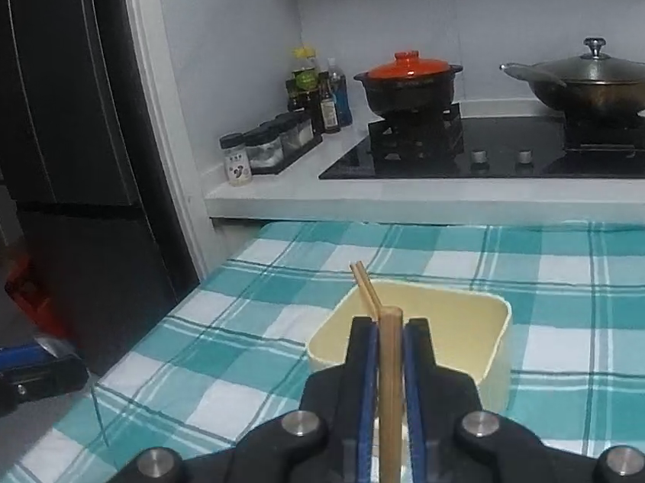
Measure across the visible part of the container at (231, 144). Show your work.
Physical size ~ 11.3 cm
Edges: (231, 133), (240, 184)
Apparent size = sqrt((240 - 231)**2 + (184 - 133)**2) = 52 px
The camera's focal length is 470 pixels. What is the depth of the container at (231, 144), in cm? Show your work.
Distance = focal length * physical size / apparent size = 470 * 11.3 / 52 = 102.1 cm
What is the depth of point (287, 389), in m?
0.501
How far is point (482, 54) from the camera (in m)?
1.221
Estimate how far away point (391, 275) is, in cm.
69.6
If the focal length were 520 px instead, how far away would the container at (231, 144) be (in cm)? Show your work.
Distance = focal length * physical size / apparent size = 520 * 11.3 / 52 = 113.0 cm
